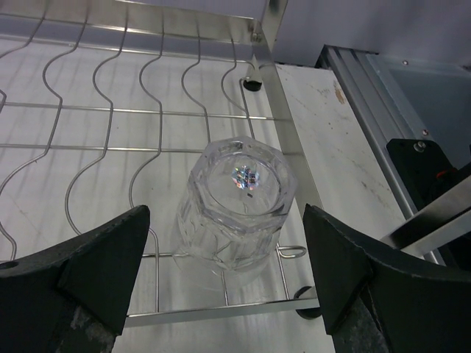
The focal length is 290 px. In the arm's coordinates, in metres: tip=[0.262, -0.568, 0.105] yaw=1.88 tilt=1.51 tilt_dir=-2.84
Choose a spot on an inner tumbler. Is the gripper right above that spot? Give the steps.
Inner tumbler: pixel (236, 202)
Spot straight below the gripper: (224, 226)
Gap right in the image: about 0.002 m
Gap up in the image: about -0.005 m (measured parallel to the ground, though from here the point appears above the landing spot)
Image right, in the arm's axes = (cos(yaw), sin(yaw)) = (cos(1.88), sin(1.88)) = (-0.304, 0.953)
Image up, in the arm's axes = (-sin(yaw), cos(yaw)) = (-0.953, -0.304)
Move = gap right * image right + gap up * image up = 0.002 * (-0.304, 0.953) + (-0.005) * (-0.953, -0.304) = (0.004, 0.003) m
Target = tip + move = (0.262, -0.568) + (0.004, 0.003) = (0.266, -0.565) m
Distance to move = sqrt(0.004^2 + 0.003^2) = 0.005 m
Lined up (within 0.02 m)? 0.005 < 0.02, so yes
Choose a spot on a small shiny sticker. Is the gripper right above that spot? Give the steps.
Small shiny sticker: pixel (246, 178)
Spot straight below the gripper: (224, 226)
Gap right in the image: about 0.006 m
Gap up in the image: about 0.008 m
Image right, in the arm's axes = (cos(yaw), sin(yaw)) = (cos(1.88), sin(1.88)) = (-0.304, 0.953)
Image up, in the arm's axes = (-sin(yaw), cos(yaw)) = (-0.953, -0.304)
Move = gap right * image right + gap up * image up = 0.006 * (-0.304, 0.953) + 0.008 * (-0.953, -0.304) = (-0.009, 0.003) m
Target = tip + move = (0.262, -0.568) + (-0.009, 0.003) = (0.253, -0.565) m
Distance to move = sqrt((-0.009)^2 + 0.003^2) = 0.009 m
Lined up (within 0.02 m)? 0.009 < 0.02, so yes
